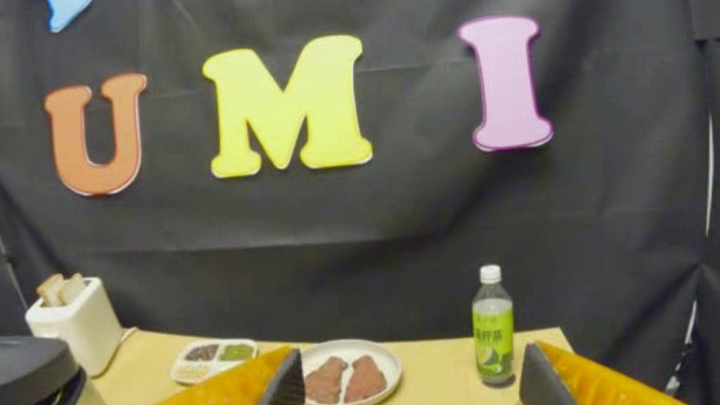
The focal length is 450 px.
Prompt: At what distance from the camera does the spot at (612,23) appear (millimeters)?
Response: 769 mm.

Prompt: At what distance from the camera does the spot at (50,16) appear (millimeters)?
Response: 836 mm.

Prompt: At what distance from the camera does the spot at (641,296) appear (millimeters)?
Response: 833 mm.

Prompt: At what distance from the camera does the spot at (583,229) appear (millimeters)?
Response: 853 mm.

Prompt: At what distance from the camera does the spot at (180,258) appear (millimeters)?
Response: 958 mm.

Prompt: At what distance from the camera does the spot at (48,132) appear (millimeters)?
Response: 904 mm.

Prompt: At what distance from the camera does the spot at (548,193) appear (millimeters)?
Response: 857 mm.

